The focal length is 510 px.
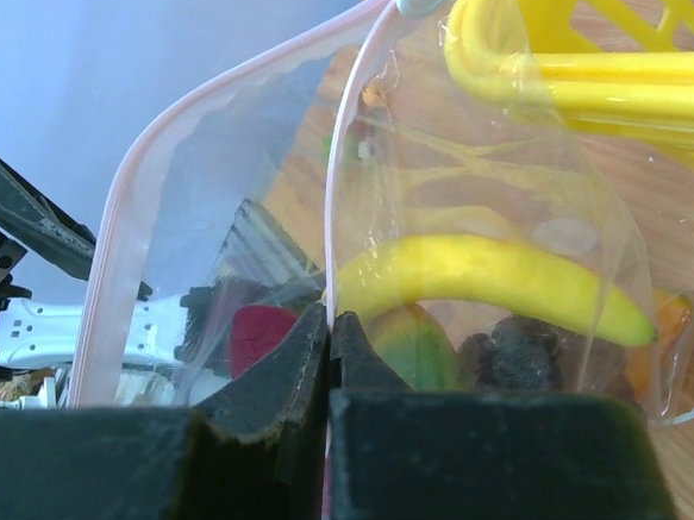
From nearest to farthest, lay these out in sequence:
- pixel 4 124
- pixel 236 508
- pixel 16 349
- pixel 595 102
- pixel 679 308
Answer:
pixel 236 508 < pixel 595 102 < pixel 679 308 < pixel 16 349 < pixel 4 124

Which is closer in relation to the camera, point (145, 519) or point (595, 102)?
point (145, 519)

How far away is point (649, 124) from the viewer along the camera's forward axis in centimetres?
10.3

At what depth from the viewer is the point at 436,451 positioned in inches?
1.29

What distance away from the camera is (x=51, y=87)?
58.4 centimetres

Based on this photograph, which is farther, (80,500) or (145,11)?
(145,11)

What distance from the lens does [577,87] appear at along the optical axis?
0.353ft

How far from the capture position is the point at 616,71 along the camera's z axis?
10.1 centimetres

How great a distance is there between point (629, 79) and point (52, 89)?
64.8 centimetres

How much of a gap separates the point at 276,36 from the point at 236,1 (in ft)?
0.21

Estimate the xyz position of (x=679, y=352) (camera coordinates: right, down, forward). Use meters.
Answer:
(0.188, 0.053, 0.285)

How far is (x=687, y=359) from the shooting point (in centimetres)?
28.6

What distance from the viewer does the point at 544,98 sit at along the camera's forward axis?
11.6 cm

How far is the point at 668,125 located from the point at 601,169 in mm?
278

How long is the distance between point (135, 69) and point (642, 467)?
0.69 meters

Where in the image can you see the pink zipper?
(157, 187)

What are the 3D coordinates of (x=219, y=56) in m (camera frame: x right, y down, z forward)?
(-0.163, -0.260, 0.650)

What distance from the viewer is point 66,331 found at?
46.8 centimetres

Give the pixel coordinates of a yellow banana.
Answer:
(485,276)
